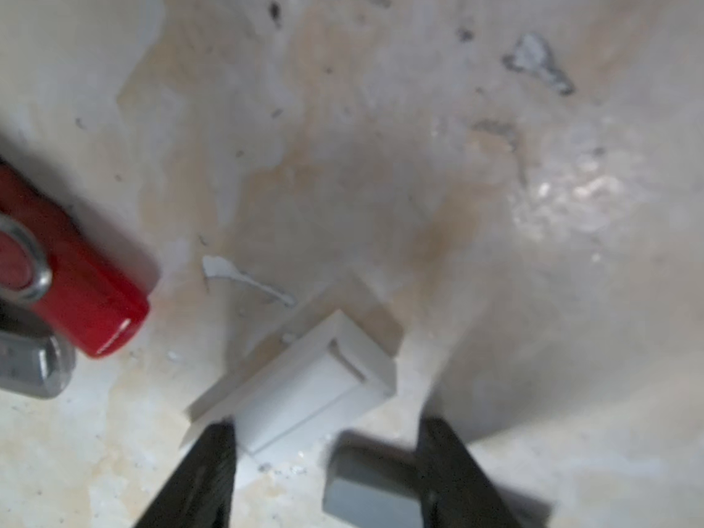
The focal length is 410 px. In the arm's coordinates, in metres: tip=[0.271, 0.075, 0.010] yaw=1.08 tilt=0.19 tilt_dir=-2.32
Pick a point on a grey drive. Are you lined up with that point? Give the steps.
Grey drive: at (375, 495)
Going straight down, the gripper lands at: (308, 447)
Gap right in the image ≈ 0.015 m
Gap up in the image ≈ -0.010 m
Image right, in the arm's axes = (cos(yaw), sin(yaw)) = (cos(1.08), sin(1.08)) = (0.471, 0.882)
Image up, in the arm's axes = (-sin(yaw), cos(yaw)) = (-0.882, 0.471)
Move = gap right × image right + gap up × image up = 0.015 × (0.471, 0.882) + (-0.010) × (-0.882, 0.471) = (0.016, 0.009) m
Target = tip + move = (0.271, 0.075) + (0.016, 0.009) = (0.287, 0.084) m
Length of the move = √(0.016² + 0.009²) = 0.018 m
Lined up (within 0.02 m)? 0.018 < 0.02, so yes
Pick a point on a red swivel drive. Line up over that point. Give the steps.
Red swivel drive: at (62, 256)
Going straight down, the gripper lands at: (308, 447)
Gap right in the image ≈ -0.049 m
Gap up in the image ≈ 0.044 m
Image right, in the arm's axes = (cos(yaw), sin(yaw)) = (cos(1.08), sin(1.08)) = (0.471, 0.882)
Image up, in the arm's axes = (-sin(yaw), cos(yaw)) = (-0.882, 0.471)
Move = gap right × image right + gap up × image up = -0.049 × (0.471, 0.882) + 0.044 × (-0.882, 0.471) = (-0.062, -0.022) m
Target = tip + move = (0.271, 0.075) + (-0.062, -0.022) = (0.209, 0.053) m
Length of the move = √((-0.062)² + (-0.022)²) = 0.066 m
Lined up already (within 0.02 m)? 0.066 ≥ 0.02, so no
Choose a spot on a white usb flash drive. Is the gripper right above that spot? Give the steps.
White usb flash drive: at (297, 378)
Going straight down, the gripper lands at: (308, 447)
Gap right in the image ≈ -0.002 m
Gap up in the image ≈ 0.023 m
Image right, in the arm's axes = (cos(yaw), sin(yaw)) = (cos(1.08), sin(1.08)) = (0.471, 0.882)
Image up, in the arm's axes = (-sin(yaw), cos(yaw)) = (-0.882, 0.471)
Move = gap right × image right + gap up × image up = -0.002 × (0.471, 0.882) + 0.023 × (-0.882, 0.471) = (-0.021, 0.009) m
Target = tip + move = (0.271, 0.075) + (-0.021, 0.009) = (0.250, 0.084) m
Length of the move = √((-0.021)² + 0.009²) = 0.023 m
Lined up (within 0.02 m)? 0.023 ≥ 0.02, so no
